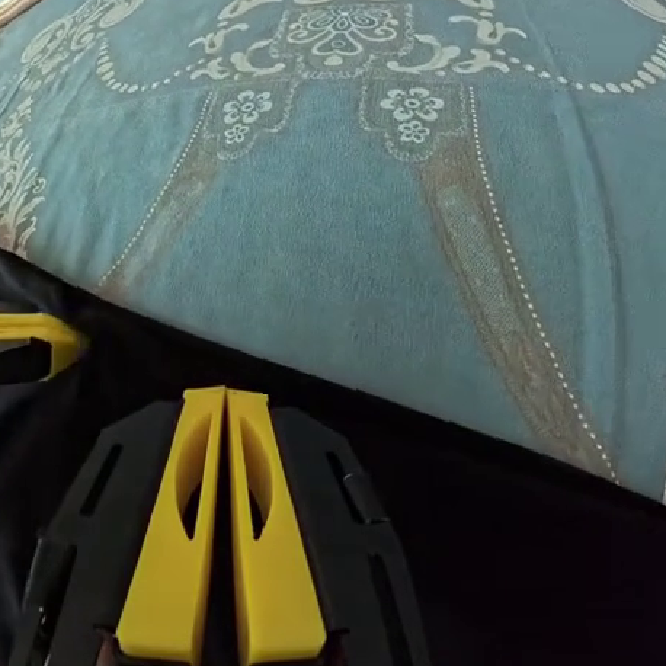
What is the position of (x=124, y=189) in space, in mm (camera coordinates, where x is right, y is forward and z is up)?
(-173, 317, 133)

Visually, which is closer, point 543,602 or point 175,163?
point 543,602

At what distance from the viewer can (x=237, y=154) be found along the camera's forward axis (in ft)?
0.993

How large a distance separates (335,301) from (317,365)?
0.131 ft

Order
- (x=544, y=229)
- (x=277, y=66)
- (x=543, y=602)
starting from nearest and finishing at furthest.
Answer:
1. (x=543, y=602)
2. (x=544, y=229)
3. (x=277, y=66)

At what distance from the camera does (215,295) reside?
0.259 meters

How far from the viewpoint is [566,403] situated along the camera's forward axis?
0.669 ft

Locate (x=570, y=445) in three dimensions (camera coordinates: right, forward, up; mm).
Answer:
(127, 196, -52)

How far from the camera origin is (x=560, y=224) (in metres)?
0.241

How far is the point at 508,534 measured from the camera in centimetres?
18.2

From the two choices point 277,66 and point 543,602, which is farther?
point 277,66

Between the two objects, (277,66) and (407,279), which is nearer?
(407,279)

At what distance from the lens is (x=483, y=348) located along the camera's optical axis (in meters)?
0.221

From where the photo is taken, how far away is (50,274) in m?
0.284

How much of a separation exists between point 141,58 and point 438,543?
54.9 cm

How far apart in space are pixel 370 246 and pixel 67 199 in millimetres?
295

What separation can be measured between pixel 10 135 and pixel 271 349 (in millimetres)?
523

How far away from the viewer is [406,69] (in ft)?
1.019

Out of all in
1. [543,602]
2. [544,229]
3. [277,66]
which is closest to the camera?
[543,602]

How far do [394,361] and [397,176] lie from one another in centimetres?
12.7

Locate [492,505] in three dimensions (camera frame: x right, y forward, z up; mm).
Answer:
(83, 189, -80)

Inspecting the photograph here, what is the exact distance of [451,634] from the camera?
6.51 inches

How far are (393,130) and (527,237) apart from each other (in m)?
0.120
